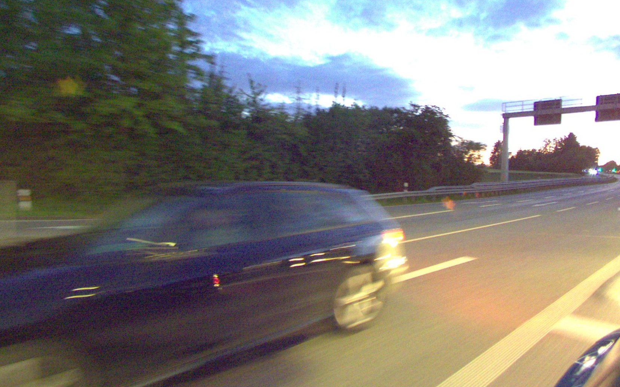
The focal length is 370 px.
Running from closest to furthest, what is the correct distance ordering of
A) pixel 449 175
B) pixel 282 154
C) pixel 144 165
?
pixel 144 165, pixel 282 154, pixel 449 175

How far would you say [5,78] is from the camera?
17384 millimetres

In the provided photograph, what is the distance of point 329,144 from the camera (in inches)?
982

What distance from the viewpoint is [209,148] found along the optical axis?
790 inches

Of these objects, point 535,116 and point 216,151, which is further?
point 535,116

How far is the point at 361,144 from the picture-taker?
27785 millimetres

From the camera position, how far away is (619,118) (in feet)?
107

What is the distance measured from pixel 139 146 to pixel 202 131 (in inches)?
146

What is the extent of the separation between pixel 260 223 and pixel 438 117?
30.2 metres

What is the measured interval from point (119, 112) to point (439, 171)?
26691 mm

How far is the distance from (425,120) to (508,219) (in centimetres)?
1923

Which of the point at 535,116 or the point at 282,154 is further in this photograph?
the point at 535,116

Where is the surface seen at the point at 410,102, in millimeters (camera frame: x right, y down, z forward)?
(8756, -7736, 32766)

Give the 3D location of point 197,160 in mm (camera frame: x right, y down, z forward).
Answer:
(-6171, -1768, 19985)

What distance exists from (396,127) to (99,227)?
2872 cm

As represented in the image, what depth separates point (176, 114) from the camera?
19733 mm

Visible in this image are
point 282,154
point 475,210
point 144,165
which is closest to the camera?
point 475,210

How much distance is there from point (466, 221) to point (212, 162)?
1299 centimetres

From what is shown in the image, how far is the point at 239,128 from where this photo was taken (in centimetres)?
2440

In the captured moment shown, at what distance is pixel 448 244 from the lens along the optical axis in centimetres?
848

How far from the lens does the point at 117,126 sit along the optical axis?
18.2 meters

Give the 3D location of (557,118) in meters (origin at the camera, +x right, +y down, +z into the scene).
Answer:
(22.75, -6.74, 35.41)

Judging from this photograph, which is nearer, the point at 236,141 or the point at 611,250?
the point at 611,250
